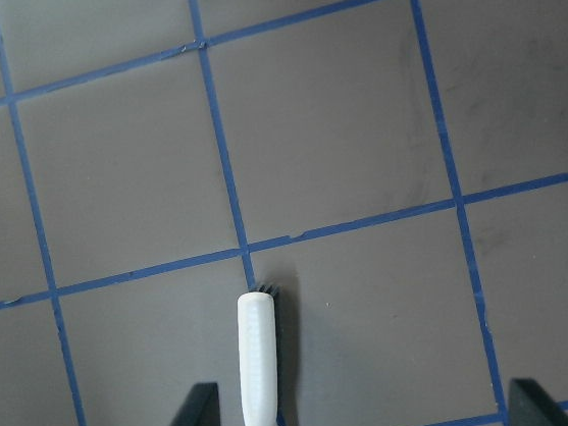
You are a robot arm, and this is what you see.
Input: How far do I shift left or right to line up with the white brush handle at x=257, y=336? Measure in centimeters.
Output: That's 8 centimeters to the left.
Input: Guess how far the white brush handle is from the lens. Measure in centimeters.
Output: 48 centimeters, roughly.
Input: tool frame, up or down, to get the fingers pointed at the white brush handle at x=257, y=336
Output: It's down in the gripper's frame.
